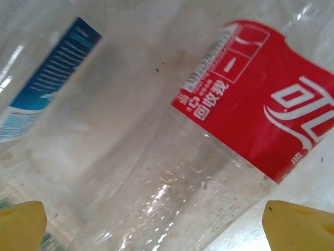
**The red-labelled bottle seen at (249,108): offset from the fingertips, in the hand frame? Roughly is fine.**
4 cm right, 4 cm up and 1 cm forward.

